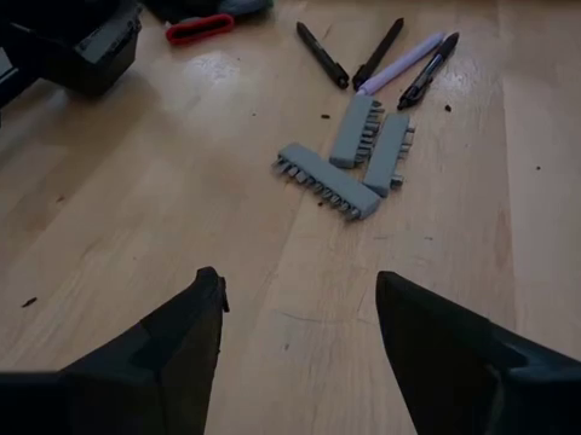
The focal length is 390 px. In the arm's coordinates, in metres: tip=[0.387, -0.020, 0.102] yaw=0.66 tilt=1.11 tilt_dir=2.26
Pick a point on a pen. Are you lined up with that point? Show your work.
Pen: at (413, 94)
Where the gripper would land if it went straight down: (298, 411)
Offset right in the image: about 0.110 m
Offset up in the image: about 0.238 m
Image right, in the arm's axes = (cos(yaw), sin(yaw)) = (cos(0.66), sin(0.66)) = (0.790, 0.613)
Image up, in the arm's axes = (-sin(yaw), cos(yaw)) = (-0.613, 0.790)
Move = offset right * image right + offset up * image up = 0.110 * (0.790, 0.613) + 0.238 * (-0.613, 0.790) = (-0.059, 0.255) m
Target = tip + move = (0.387, -0.020) + (-0.059, 0.255) = (0.328, 0.235) m
Length of the move = sqrt((-0.059)^2 + 0.255^2) = 0.262 m
Lined up (within 0.02 m)? 0.262 >= 0.02, so no
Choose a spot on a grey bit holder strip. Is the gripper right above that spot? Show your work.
Grey bit holder strip: at (298, 163)
Where the gripper would land if it went straight down: (298, 411)
Offset right in the image: about 0.011 m
Offset up in the image: about 0.164 m
Image right, in the arm's axes = (cos(yaw), sin(yaw)) = (cos(0.66), sin(0.66)) = (0.790, 0.613)
Image up, in the arm's axes = (-sin(yaw), cos(yaw)) = (-0.613, 0.790)
Move = offset right * image right + offset up * image up = 0.011 * (0.790, 0.613) + 0.164 * (-0.613, 0.790) = (-0.092, 0.136) m
Target = tip + move = (0.387, -0.020) + (-0.092, 0.136) = (0.295, 0.116) m
Length of the move = sqrt((-0.092)^2 + 0.136^2) = 0.164 m
Lined up (within 0.02 m)? 0.164 >= 0.02, so no
